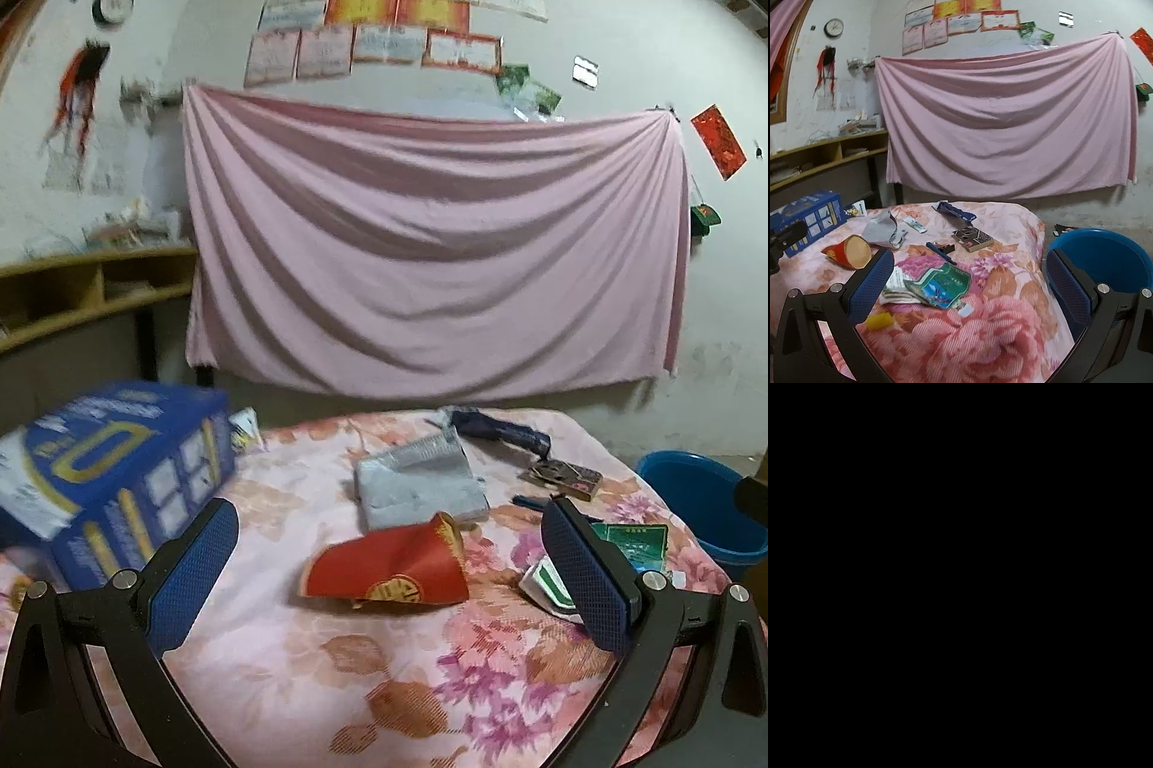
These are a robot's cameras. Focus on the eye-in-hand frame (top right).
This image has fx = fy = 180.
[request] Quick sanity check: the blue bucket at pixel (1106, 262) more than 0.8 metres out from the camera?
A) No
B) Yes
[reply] A
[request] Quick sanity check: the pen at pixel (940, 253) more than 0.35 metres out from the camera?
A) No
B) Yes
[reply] A
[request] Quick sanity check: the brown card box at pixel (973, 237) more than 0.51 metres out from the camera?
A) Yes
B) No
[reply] B
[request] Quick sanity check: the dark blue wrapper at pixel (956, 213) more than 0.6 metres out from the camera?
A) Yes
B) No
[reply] B
